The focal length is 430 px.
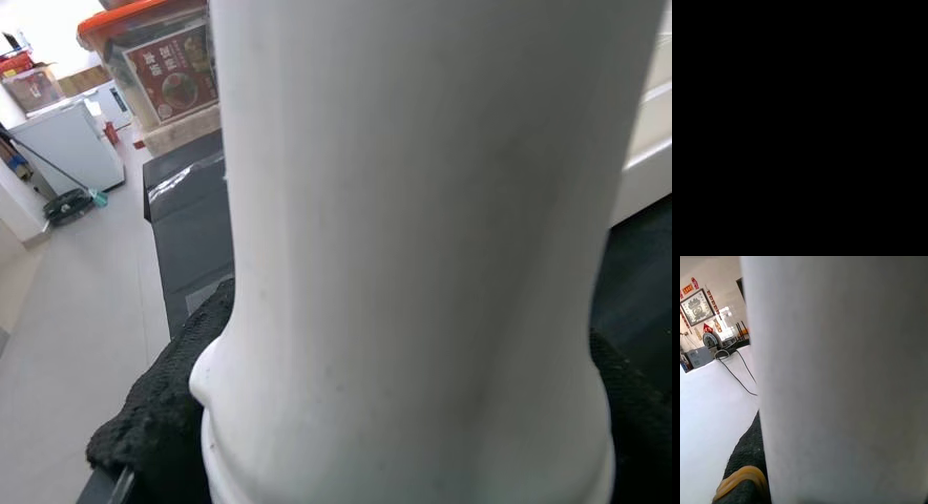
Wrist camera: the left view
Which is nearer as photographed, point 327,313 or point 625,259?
point 327,313

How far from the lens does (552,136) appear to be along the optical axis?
0.144 ft

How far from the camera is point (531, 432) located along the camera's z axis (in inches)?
2.37

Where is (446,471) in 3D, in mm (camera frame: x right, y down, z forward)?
(14, 28, 56)

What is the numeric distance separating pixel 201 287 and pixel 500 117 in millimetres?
333

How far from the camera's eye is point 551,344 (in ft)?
0.205

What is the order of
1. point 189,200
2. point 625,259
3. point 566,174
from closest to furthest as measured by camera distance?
point 566,174
point 625,259
point 189,200

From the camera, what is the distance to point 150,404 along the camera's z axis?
65 mm

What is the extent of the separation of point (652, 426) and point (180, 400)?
0.071 m

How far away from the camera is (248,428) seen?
62mm

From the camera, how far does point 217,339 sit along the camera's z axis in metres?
0.074

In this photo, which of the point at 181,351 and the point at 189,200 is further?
the point at 189,200

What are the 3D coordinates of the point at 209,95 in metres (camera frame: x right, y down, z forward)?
(-0.331, -0.410, 1.104)

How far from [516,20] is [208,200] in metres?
0.503

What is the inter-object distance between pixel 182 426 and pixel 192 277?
324 mm

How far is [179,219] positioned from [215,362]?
1.531 feet

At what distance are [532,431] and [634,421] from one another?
0.68 inches

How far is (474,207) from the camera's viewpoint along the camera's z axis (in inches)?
1.86

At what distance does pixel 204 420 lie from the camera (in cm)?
6.7

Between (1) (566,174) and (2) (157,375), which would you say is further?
(2) (157,375)

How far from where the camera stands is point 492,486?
57 mm

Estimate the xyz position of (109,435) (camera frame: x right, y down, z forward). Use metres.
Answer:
(-0.032, 0.026, 0.061)

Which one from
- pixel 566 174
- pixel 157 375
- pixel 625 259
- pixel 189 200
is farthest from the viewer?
pixel 189 200
